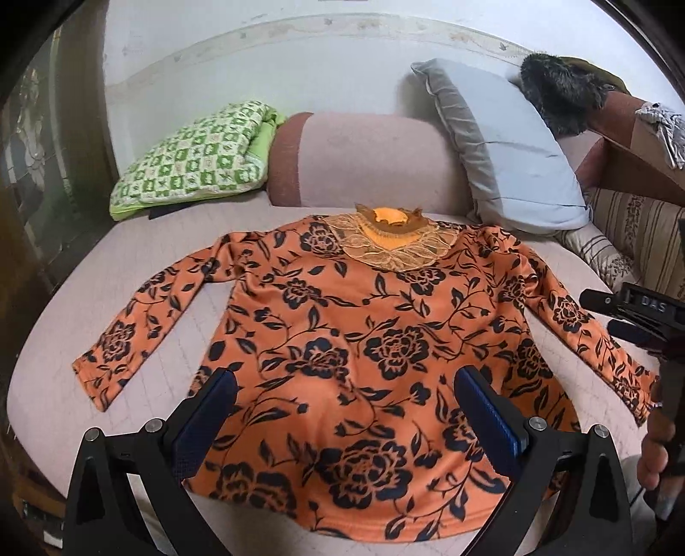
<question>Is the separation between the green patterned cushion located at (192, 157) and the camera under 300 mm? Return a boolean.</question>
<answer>False</answer>
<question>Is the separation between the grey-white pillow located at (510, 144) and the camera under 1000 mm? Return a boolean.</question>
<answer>True</answer>
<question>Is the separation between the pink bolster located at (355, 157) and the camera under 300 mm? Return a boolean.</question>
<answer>False</answer>
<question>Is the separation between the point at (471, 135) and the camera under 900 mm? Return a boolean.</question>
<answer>True</answer>
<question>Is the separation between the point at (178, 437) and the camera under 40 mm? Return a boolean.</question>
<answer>False</answer>
